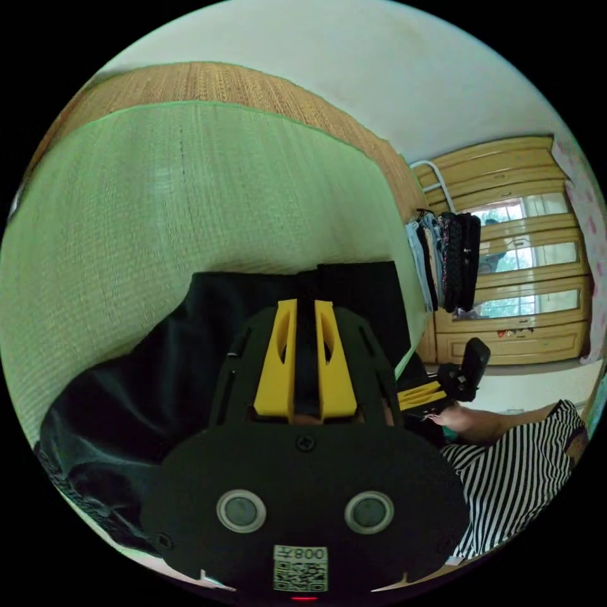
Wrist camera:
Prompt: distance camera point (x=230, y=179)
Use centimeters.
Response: About 21.3 centimeters

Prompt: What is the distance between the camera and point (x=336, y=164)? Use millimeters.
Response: About 394 millimeters

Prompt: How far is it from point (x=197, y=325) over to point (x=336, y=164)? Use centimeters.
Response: About 51.8 centimeters

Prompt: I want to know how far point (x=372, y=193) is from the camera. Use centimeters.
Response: About 51.1 centimeters

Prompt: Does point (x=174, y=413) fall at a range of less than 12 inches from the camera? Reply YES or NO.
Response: YES

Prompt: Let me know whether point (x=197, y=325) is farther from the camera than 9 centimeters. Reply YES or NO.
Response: YES

